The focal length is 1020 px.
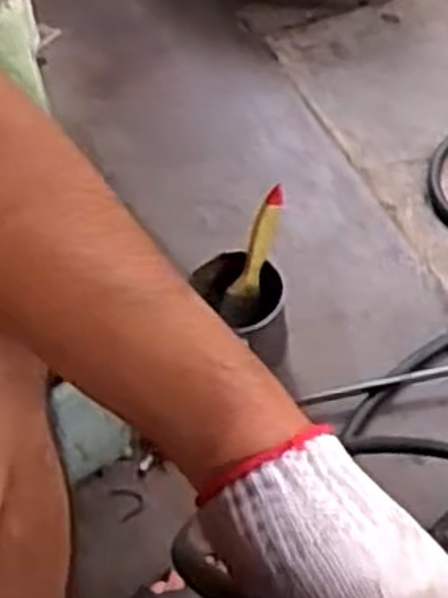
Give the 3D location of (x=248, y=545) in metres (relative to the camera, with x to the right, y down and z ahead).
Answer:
(0.008, 0.079, 0.325)

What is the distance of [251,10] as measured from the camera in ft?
4.288

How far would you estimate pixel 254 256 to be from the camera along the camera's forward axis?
0.895 m

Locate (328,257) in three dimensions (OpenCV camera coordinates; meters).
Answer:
(0.104, -0.040, 1.010)

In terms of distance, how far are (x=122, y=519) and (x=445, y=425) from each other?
0.955 ft

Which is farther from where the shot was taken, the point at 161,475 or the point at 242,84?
the point at 242,84

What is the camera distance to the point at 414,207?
1055 millimetres

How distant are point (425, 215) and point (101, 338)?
761 mm

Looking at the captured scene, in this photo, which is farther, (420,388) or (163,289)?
(420,388)

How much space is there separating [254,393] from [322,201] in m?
0.743

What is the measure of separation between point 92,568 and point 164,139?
486mm

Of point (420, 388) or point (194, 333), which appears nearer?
point (194, 333)

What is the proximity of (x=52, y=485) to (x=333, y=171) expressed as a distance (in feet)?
2.262

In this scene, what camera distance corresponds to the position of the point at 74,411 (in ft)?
2.687

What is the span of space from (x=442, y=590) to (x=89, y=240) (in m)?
0.159

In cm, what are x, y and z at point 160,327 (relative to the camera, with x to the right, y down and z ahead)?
(-2.1, 0.9, 33.7)

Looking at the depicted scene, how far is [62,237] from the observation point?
1.104 ft

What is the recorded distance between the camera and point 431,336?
36.47 inches

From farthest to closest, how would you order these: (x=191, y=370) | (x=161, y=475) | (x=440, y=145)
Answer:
1. (x=440, y=145)
2. (x=161, y=475)
3. (x=191, y=370)

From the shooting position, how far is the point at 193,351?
33.5 cm

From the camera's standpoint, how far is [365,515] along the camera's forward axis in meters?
0.319

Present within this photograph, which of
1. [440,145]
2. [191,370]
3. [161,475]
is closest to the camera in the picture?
[191,370]

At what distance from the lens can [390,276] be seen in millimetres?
969
